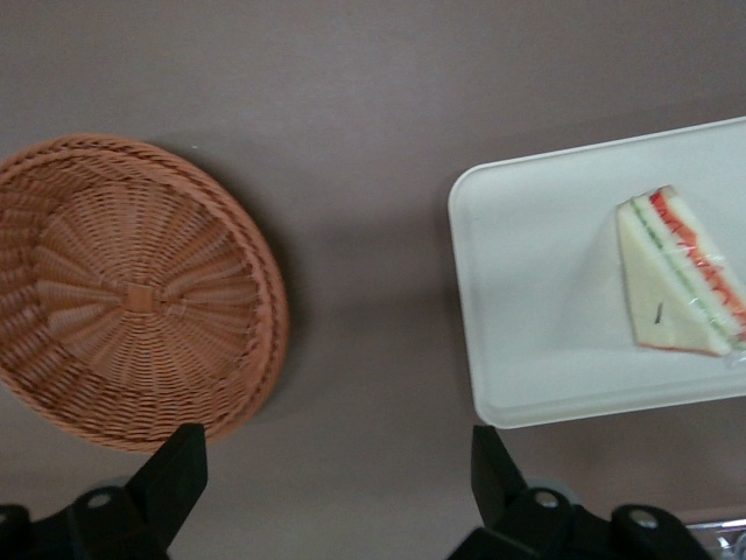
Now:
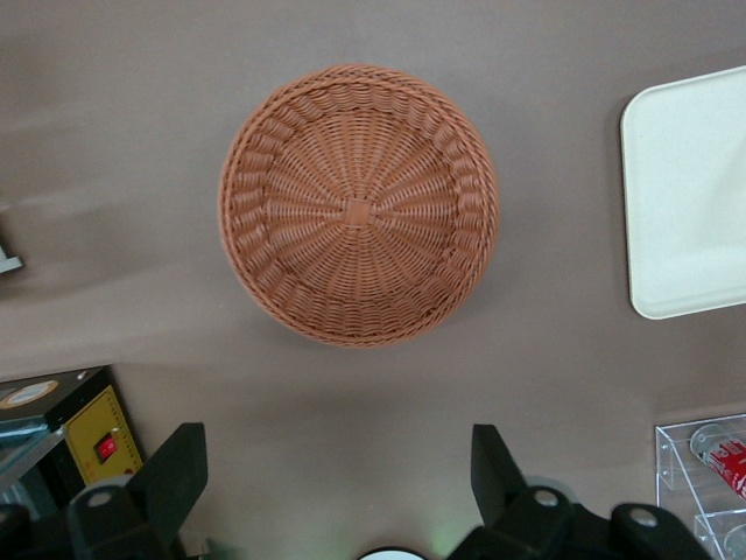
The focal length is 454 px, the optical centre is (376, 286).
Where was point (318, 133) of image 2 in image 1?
[87, 205]
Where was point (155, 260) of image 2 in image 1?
out of view
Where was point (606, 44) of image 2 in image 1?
[427, 111]
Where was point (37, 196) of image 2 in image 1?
out of view
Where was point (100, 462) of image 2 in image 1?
out of view
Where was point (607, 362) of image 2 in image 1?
[456, 470]
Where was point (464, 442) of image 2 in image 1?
[298, 549]
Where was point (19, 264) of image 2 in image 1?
out of view
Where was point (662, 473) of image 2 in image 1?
out of view
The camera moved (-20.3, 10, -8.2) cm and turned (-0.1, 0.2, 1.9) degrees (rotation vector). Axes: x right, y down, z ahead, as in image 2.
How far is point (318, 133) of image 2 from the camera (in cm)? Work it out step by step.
Same point in image 1: (87, 205)
Lens distortion: small
Corrected for the turn = (87, 205) rotated by (0.1, -0.2, -1.9) degrees = (82, 214)
Disparity in x = 82 - 318 = -236 px
Pixels from centre = 82 - 376 = -294 px
Depth = (focal length * move right - pixels from centre * move ahead) / disparity = (454 * (-20.3) - (-294) * (-8.2)) / (-236) = (-9216.2 - 2410.8) / (-236) = -11627 / (-236) = 49.3 cm
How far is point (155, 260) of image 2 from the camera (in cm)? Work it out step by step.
Same point in image 1: out of view, so can't triangulate
Depth ~ 55.0 cm
